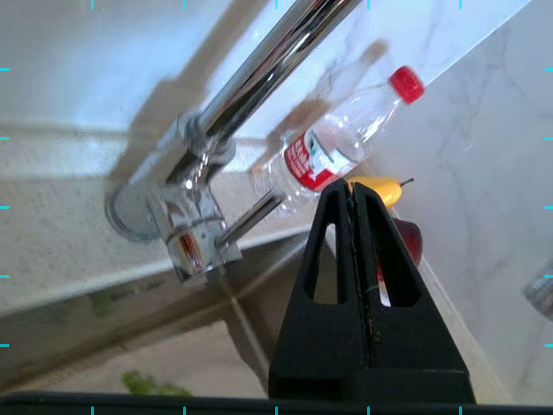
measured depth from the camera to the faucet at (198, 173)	10.1 inches
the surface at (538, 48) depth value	15.8 inches
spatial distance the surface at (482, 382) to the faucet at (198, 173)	18.8 inches
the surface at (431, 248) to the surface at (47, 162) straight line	18.1 inches
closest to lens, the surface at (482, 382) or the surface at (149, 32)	the surface at (149, 32)
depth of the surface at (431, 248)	20.2 inches
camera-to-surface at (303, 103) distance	15.3 inches
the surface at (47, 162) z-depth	10.9 inches
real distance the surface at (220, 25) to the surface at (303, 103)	5.9 inches
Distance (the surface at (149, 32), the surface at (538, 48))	16.7 inches
